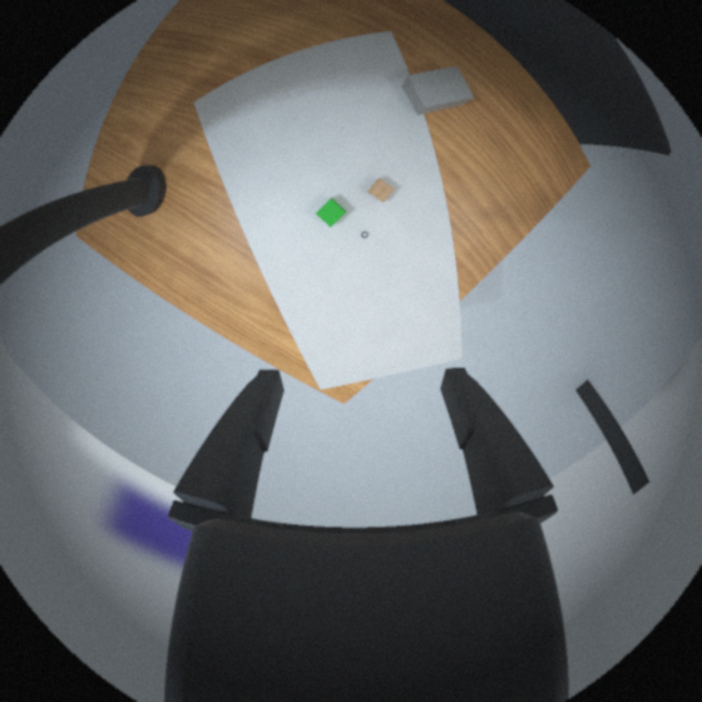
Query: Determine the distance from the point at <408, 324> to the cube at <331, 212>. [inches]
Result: approx. 8.9 inches
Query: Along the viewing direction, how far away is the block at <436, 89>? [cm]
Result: approx. 17.5 centimeters
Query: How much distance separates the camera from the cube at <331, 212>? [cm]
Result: approx. 29.5 centimeters
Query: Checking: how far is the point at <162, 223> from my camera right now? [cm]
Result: approx. 31.0 centimeters
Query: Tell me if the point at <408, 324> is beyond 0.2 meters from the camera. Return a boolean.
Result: true
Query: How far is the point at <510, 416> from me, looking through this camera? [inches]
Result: approx. 67.1 inches
